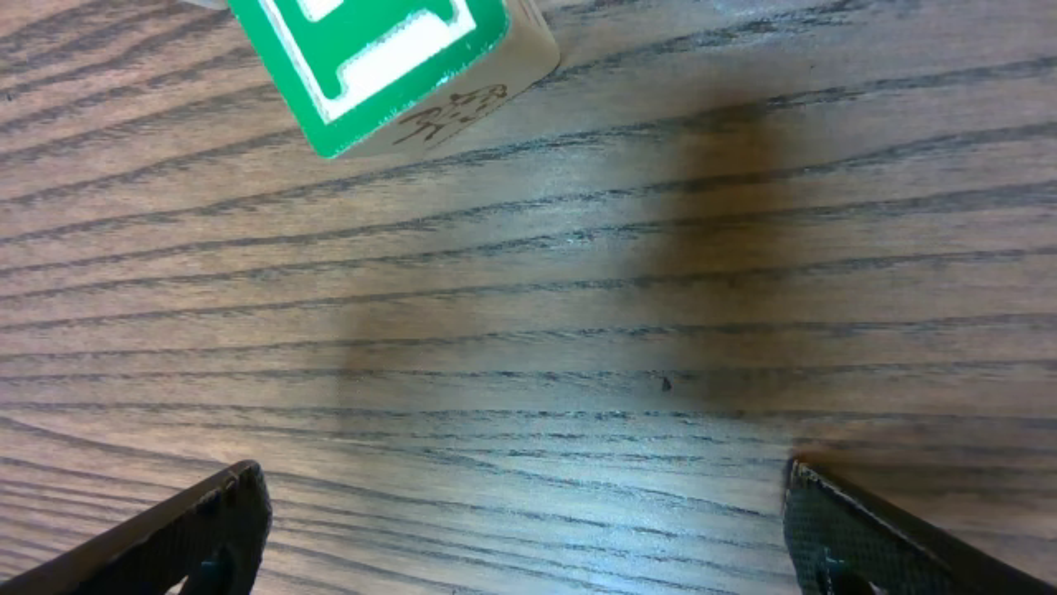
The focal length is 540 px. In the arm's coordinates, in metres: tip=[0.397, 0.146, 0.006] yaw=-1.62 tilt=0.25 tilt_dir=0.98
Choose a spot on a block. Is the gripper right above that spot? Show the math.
Block: pixel (393, 68)
Spot straight below the gripper: (538, 445)
Gap right in the picture: about -0.012 m
Gap up in the picture: about 0.068 m
Picture right, in the arm's axes = (cos(yaw), sin(yaw)) = (cos(-1.62), sin(-1.62)) = (-0.049, -0.999)
Picture up, in the arm's axes = (-sin(yaw), cos(yaw)) = (0.999, -0.049)
Move = gap right * picture right + gap up * picture up = -0.012 * (-0.049, -0.999) + 0.068 * (0.999, -0.049) = (0.069, 0.009) m
Target = tip + move = (0.397, 0.146) + (0.069, 0.009) = (0.466, 0.155) m
Length of the move = sqrt(0.069^2 + 0.009^2) = 0.070 m
Lined up (within 0.02 m)? 0.070 >= 0.02, so no
